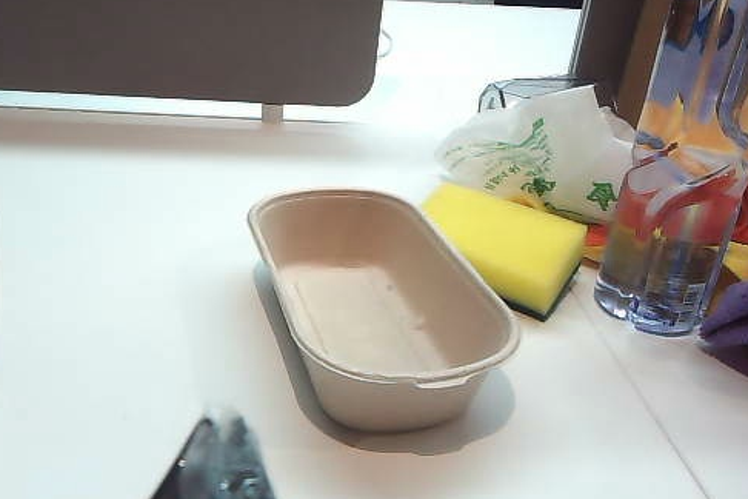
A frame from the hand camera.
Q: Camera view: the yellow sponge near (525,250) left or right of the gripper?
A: right
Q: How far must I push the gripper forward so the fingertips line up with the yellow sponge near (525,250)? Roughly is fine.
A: 28 cm
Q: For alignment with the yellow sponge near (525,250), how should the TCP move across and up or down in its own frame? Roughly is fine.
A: right 15 cm; down 19 cm
